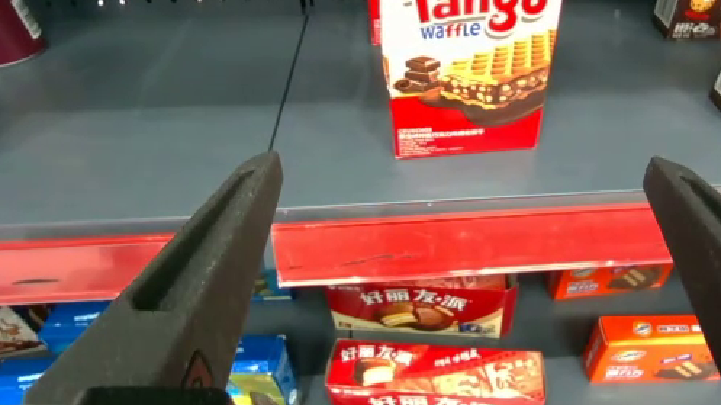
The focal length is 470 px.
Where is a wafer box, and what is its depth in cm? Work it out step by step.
Location: (469, 31)
Edges: (380, 39), (556, 39)
Apparent size = 556 - 380 = 176 px
Physical size ≈ 9.9 cm
Distance = focal length * physical size / apparent size = 470 * 9.9 / 176 = 26.4 cm
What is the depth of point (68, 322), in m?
0.527
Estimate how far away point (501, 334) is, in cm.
62.9
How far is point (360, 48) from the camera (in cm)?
42.0
